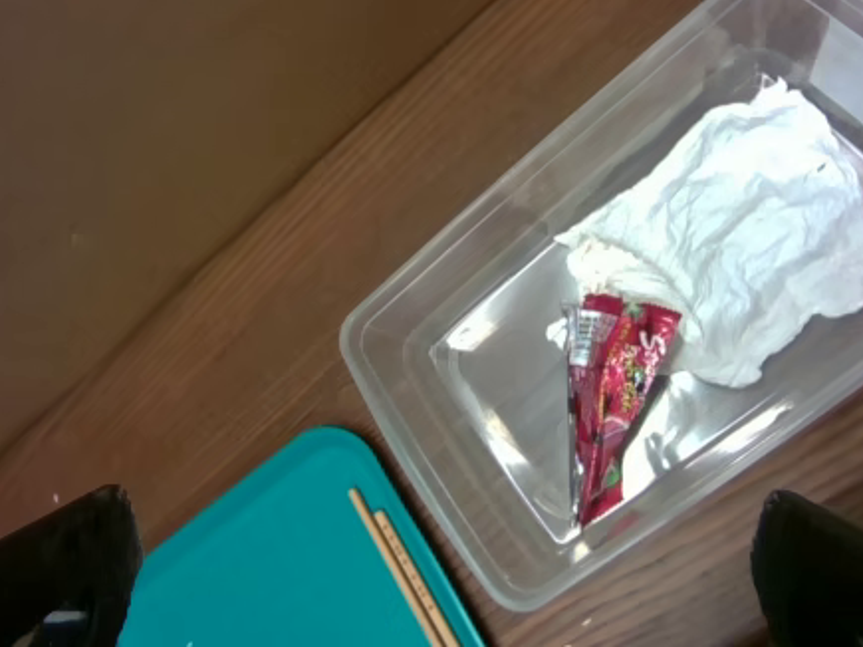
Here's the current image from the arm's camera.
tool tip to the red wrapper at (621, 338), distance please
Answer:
about 11 inches
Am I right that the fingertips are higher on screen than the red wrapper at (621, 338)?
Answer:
no
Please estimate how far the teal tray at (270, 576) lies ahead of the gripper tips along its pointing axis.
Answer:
about 11 inches
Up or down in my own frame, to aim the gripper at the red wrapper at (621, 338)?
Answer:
down
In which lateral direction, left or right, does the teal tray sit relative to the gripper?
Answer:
left
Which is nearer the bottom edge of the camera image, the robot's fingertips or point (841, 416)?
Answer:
the robot's fingertips
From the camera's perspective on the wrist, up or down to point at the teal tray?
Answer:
down
